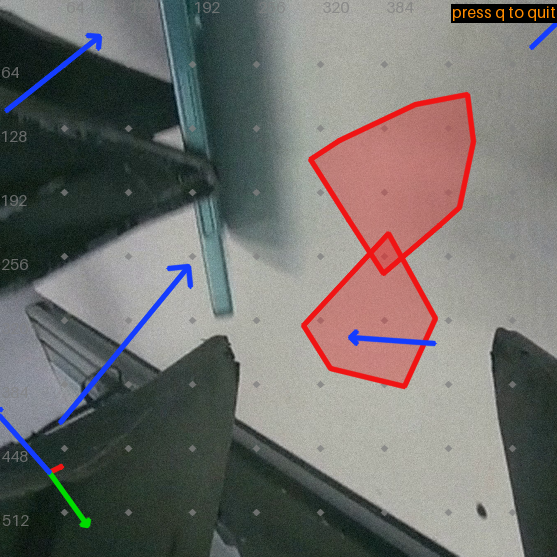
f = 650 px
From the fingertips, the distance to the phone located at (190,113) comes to 110mm.
